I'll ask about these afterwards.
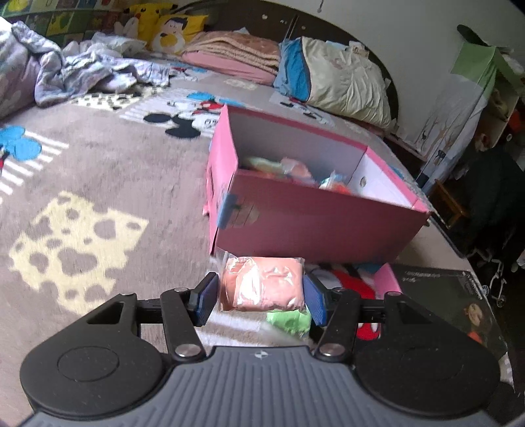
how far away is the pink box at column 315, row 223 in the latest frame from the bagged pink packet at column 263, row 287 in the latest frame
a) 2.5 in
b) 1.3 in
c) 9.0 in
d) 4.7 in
d
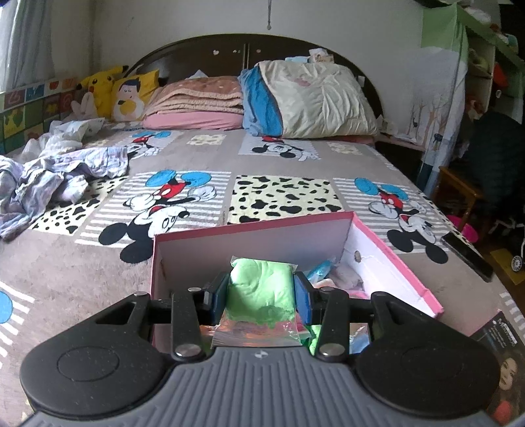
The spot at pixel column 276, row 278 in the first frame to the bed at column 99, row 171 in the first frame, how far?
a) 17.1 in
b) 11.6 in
b
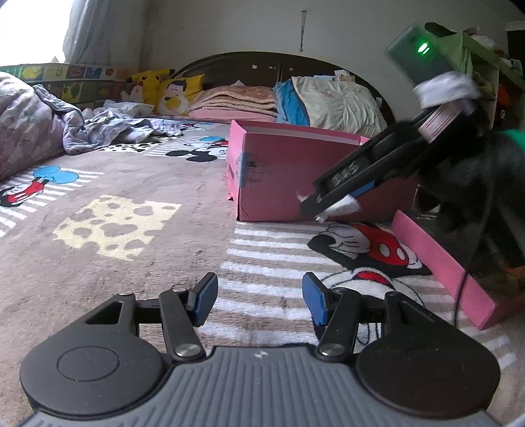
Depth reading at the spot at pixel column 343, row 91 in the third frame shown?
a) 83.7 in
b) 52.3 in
b
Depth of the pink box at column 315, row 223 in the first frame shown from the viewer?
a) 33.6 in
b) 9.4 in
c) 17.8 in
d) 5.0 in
b
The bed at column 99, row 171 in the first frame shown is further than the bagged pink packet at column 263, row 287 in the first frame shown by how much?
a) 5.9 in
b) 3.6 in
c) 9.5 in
a
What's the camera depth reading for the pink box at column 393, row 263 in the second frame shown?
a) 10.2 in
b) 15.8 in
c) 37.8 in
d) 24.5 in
a
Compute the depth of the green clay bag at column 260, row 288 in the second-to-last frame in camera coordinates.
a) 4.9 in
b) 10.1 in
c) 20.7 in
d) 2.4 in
a
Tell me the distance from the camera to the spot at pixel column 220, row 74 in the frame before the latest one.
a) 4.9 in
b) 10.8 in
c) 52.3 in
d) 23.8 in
c
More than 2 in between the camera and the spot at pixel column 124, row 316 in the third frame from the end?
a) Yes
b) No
a
